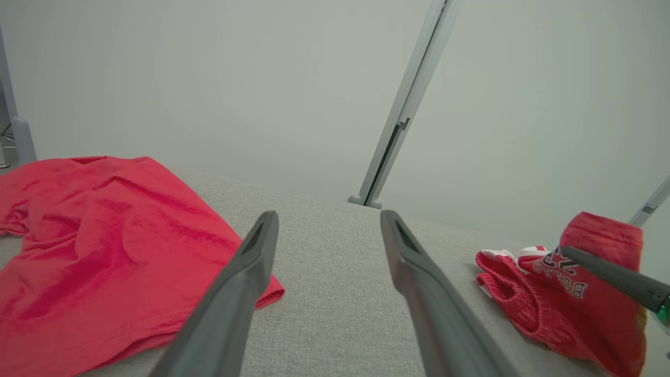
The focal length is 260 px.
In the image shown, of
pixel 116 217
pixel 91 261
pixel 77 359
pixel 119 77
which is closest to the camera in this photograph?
pixel 77 359

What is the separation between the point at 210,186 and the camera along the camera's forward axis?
0.389 meters

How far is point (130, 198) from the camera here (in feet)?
0.760

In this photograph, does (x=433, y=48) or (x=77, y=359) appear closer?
(x=77, y=359)

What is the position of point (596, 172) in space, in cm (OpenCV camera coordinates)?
(87.0, -9.0, 81.4)

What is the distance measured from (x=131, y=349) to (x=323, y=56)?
2.150ft

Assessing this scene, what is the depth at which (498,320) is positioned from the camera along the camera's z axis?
288mm

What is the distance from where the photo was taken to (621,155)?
0.788 meters

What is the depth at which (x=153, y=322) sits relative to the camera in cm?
16.7

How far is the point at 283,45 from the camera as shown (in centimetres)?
61.0

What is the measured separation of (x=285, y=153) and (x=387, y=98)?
31.7 centimetres

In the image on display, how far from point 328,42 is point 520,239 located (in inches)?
36.80

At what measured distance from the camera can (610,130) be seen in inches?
29.37

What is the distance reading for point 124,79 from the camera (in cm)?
62.4

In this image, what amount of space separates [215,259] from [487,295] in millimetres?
317

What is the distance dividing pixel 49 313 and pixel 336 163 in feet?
2.163

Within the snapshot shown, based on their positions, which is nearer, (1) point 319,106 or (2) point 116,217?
(2) point 116,217

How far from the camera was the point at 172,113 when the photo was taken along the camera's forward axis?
67.0 centimetres

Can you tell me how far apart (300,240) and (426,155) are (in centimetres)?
57.6

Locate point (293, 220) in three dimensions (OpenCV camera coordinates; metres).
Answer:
(-0.055, 0.028, 0.359)

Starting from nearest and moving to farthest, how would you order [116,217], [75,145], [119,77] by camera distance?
[116,217], [119,77], [75,145]

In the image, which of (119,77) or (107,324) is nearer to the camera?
(107,324)

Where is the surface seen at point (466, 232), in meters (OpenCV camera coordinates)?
(0.264, 0.065, 0.511)
